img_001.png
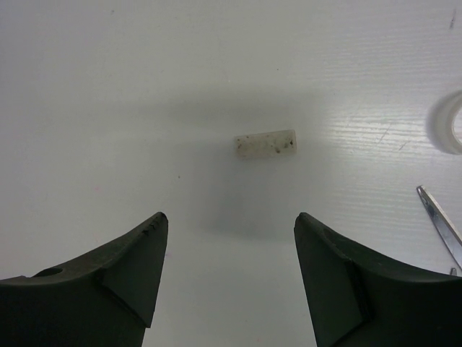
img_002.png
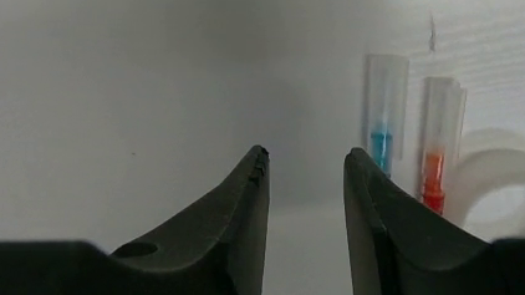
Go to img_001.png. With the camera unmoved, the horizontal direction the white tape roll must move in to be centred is left.
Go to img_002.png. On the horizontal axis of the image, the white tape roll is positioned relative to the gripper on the right.
